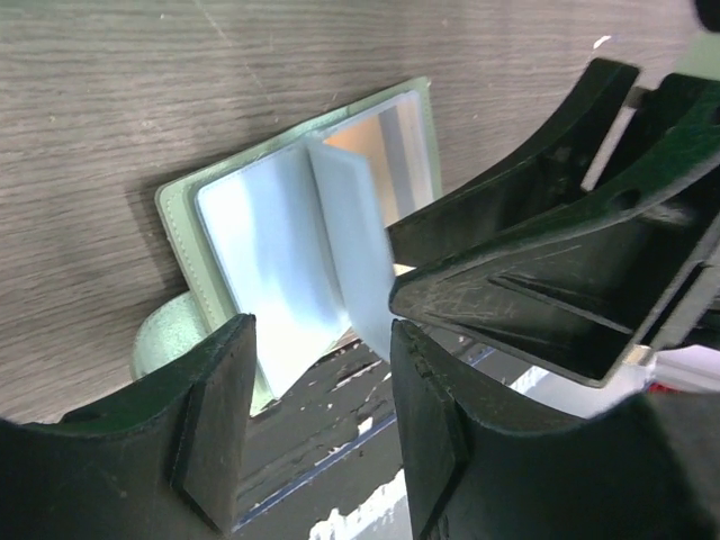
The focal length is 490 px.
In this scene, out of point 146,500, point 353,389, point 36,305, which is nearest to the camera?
point 146,500

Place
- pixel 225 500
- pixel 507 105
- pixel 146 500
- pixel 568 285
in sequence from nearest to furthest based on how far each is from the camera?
pixel 146 500 → pixel 225 500 → pixel 568 285 → pixel 507 105

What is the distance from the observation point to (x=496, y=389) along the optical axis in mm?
90

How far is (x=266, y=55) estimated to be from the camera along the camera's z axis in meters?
0.19

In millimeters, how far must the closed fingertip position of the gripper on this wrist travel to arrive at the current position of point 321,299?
70

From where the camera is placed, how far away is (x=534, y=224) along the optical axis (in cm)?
16.6

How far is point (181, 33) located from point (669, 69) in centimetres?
56.1

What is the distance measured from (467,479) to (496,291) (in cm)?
11.1

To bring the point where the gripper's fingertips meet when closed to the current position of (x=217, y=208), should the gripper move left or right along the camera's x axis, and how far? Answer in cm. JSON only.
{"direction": "left", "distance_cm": 4.0}

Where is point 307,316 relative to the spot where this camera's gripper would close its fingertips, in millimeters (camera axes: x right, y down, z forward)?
(-11, 2, 65)

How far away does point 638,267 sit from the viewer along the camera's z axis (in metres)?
0.17

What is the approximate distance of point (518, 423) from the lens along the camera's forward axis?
6.9 cm

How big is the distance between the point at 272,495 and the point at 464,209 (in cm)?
16.8

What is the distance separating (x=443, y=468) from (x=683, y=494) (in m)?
0.05

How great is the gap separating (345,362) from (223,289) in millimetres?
99

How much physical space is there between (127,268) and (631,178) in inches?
6.68

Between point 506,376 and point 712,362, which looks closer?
point 506,376

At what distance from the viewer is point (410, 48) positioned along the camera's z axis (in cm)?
25.0

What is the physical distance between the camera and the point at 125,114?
15.8cm

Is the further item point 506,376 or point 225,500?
point 506,376

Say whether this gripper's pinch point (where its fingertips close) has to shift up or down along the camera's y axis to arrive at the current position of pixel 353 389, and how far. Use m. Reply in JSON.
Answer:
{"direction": "down", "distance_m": 0.048}

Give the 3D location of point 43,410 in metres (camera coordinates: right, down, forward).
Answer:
(-0.108, 0.048, 0.157)

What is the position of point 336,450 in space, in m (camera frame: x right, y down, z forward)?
(-0.013, 0.101, 0.270)

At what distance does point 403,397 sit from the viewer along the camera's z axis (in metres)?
0.12

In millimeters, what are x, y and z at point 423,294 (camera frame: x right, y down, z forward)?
(22, 8, 170)

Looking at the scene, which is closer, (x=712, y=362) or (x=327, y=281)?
(x=327, y=281)

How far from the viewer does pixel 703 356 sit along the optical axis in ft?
2.31
